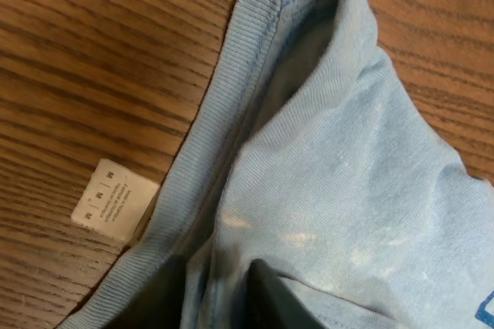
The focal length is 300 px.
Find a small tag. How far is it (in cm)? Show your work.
Location: (119, 193)
Edge pixels: (99, 231), (130, 171)
Size in the image = sqrt((130 - 99)^2 + (231 - 171)^2) = 68 px
Actual size: about 2.6 cm
Distance from the camera = focal length * actual size / size in the image = 300 * 2.6 / 68 = 11.5 cm
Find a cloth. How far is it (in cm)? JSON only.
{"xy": [320, 185], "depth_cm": 11.1}
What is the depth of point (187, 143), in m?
0.110
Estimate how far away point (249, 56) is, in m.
0.108
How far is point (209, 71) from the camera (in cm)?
11.0
